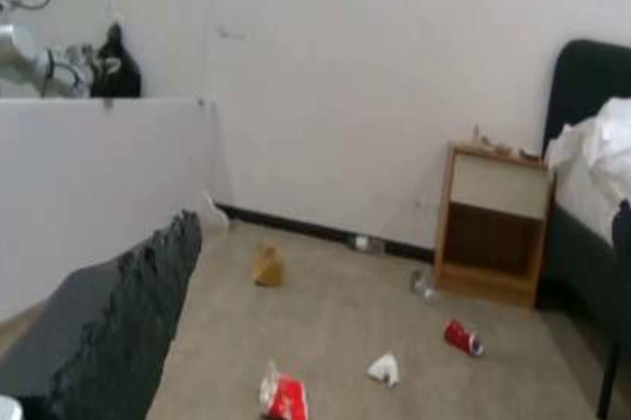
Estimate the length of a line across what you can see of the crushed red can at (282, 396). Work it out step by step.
Real span ~ 11.2 cm
Opposite edges: (261, 386), (308, 409)
Span in pixels = sqrt((308 - 261)**2 + (409 - 386)**2) = 52 px
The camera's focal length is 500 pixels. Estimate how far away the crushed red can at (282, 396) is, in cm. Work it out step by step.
Depth = focal length * real span / span in pixels = 500 * 11.2 / 52 = 107.7 cm
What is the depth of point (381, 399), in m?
1.218
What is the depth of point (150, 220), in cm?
182.2
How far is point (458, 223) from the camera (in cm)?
214.6
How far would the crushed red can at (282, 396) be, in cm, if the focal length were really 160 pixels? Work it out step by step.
Depth = focal length * real span / span in pixels = 160 * 11.2 / 52 = 34.5 cm
